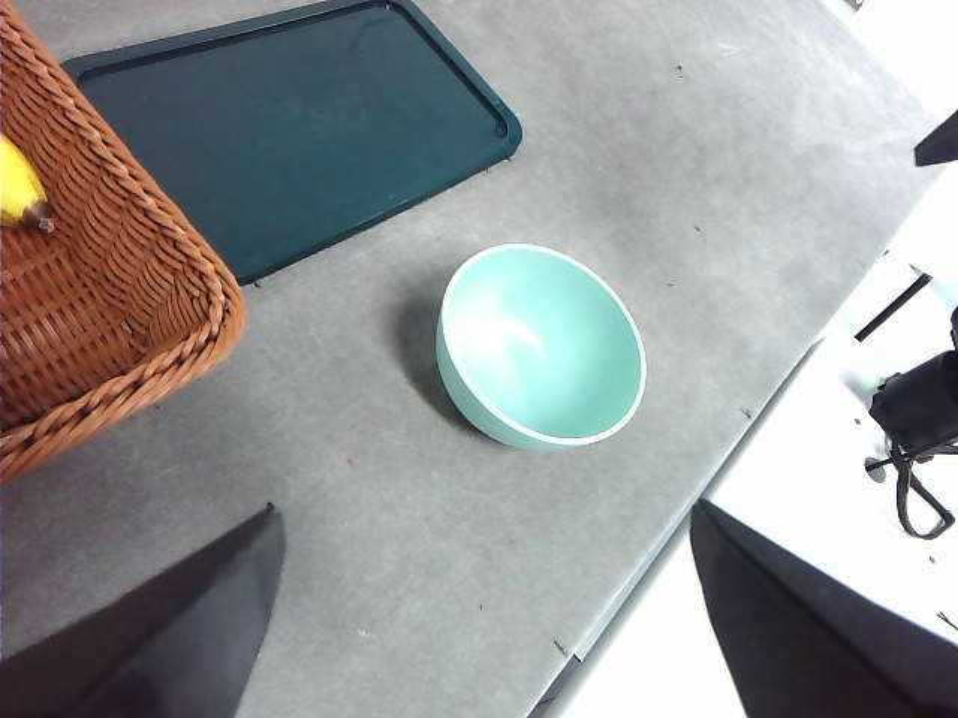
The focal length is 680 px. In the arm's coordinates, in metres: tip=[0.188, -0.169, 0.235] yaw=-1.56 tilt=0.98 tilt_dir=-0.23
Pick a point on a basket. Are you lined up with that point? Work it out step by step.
Basket: at (121, 307)
Where the gripper would land if lowered straight down: (326, 688)
Gap right in the picture ~ -0.119 m
Gap up in the picture ~ 0.154 m
Picture right, in the arm's axes = (cos(yaw), sin(yaw)) = (cos(-1.56), sin(-1.56)) = (0.011, -1.000)
Picture up, in the arm's axes = (-sin(yaw), cos(yaw)) = (1.000, 0.011)
Move = gap right * picture right + gap up * picture up = -0.119 * (0.011, -1.000) + 0.154 * (1.000, 0.011) = (0.153, 0.121) m
Goal = tip + move = (0.188, -0.169) + (0.153, 0.121) = (0.341, -0.048) m
Length of the move = sqrt(0.153**2 + 0.121**2) = 0.195 m
Lined up (within 0.02 m)? 0.195 >= 0.02, so no
